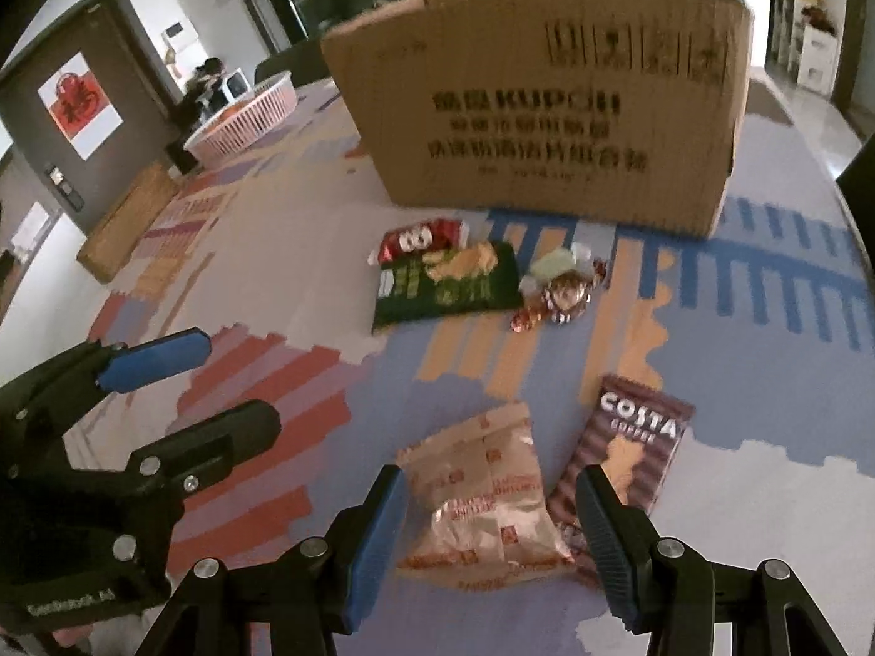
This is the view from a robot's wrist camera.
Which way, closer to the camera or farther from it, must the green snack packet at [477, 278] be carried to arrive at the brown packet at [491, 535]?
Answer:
closer
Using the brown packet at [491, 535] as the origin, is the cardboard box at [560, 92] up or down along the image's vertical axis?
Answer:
up
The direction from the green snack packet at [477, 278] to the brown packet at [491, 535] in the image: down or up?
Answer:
down
